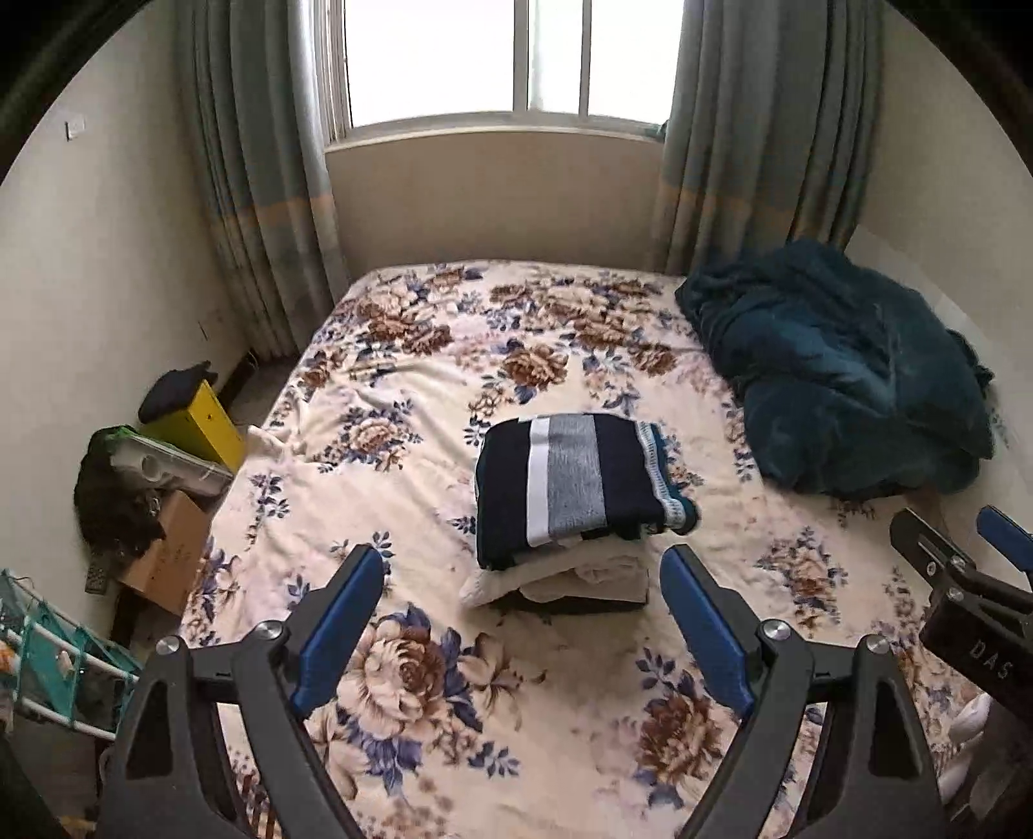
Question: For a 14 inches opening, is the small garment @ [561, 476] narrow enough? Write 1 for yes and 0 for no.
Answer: 1

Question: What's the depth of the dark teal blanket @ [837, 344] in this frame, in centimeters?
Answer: 66.3 centimeters

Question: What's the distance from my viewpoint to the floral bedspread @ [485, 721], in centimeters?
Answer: 45.3 centimeters

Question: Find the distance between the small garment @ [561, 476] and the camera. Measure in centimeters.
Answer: 51.7 centimeters

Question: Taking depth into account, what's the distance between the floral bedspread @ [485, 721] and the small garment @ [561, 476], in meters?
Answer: 0.377 meters

